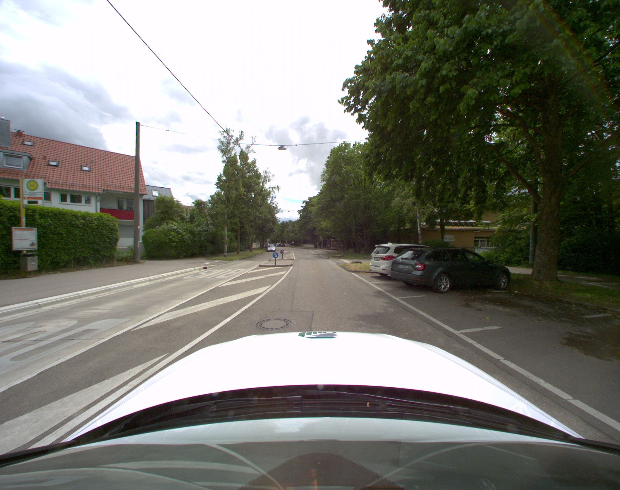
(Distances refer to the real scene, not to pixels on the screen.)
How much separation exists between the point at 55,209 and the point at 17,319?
28.2ft

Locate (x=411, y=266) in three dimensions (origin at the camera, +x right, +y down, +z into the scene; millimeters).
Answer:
(3093, 717, 7424)

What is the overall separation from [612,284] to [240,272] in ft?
51.4

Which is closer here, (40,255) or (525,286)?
(525,286)

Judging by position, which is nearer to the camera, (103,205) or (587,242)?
(587,242)

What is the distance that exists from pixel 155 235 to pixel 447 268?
20.7m

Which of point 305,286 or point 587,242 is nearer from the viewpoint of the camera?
point 305,286

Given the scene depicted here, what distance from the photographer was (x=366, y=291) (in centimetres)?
762

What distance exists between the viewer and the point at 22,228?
30.3ft

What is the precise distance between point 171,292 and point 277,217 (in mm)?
53044

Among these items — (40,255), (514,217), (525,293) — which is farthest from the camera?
(514,217)

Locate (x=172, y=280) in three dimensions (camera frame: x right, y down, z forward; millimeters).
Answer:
(-6290, 1628, 10281)

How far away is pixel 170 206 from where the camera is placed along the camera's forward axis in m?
22.5

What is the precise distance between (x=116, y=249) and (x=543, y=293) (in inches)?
816

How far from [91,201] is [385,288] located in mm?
27291

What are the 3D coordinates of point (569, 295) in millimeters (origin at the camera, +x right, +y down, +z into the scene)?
(7488, 1515, 6810)

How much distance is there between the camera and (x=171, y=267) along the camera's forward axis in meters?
14.0

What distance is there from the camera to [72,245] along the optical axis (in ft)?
37.8

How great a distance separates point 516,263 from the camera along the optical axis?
50.1ft

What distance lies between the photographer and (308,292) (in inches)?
294

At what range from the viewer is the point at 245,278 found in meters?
10.4

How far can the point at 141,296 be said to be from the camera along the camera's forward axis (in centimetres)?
713

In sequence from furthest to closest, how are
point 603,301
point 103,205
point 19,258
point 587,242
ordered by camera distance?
1. point 103,205
2. point 587,242
3. point 19,258
4. point 603,301
